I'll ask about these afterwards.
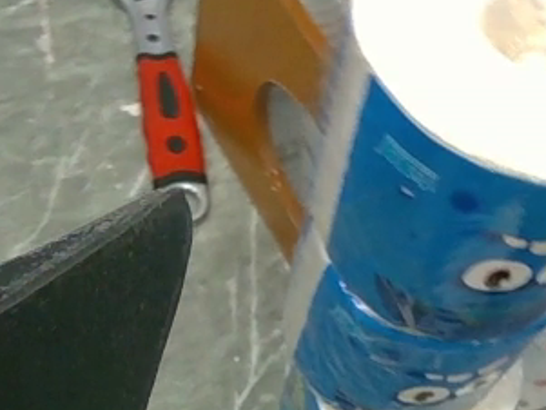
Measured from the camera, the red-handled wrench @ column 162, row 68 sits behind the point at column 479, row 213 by 354 millimeters.
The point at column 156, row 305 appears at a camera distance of 142 millimeters.
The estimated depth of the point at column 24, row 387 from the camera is 100 millimeters.
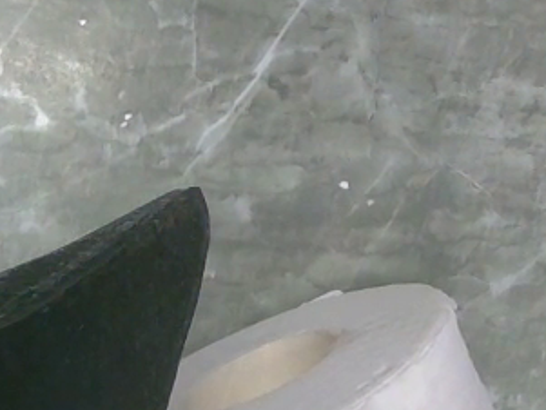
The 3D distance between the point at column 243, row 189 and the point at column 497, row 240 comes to 94 millimeters.
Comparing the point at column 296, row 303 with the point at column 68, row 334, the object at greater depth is the point at column 296, row 303.
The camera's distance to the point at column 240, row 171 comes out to 258 millimeters.
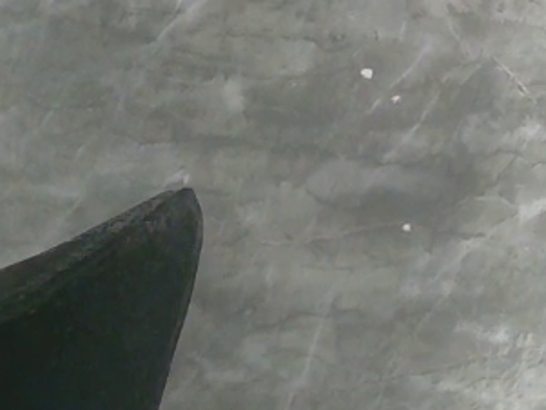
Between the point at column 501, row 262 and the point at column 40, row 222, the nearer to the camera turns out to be the point at column 40, row 222.
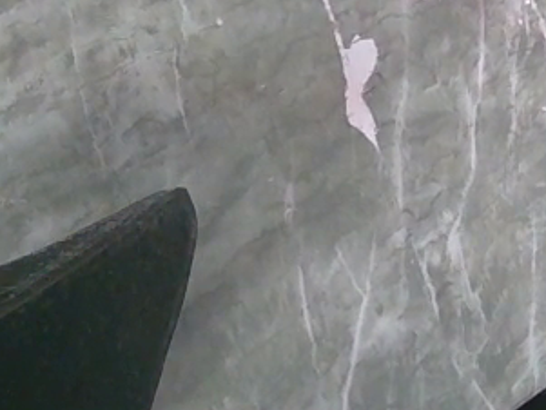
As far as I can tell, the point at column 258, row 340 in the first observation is 494 millimeters from the camera.
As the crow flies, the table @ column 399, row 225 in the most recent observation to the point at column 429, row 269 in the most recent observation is 18 millimeters.
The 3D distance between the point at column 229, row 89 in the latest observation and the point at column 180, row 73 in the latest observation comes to 14 millimeters.
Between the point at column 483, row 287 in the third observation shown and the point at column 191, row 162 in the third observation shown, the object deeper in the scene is the point at column 483, row 287 in the third observation shown.
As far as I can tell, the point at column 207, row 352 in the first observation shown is 487 millimeters from the camera.
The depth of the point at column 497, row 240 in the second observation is 279 millimeters.
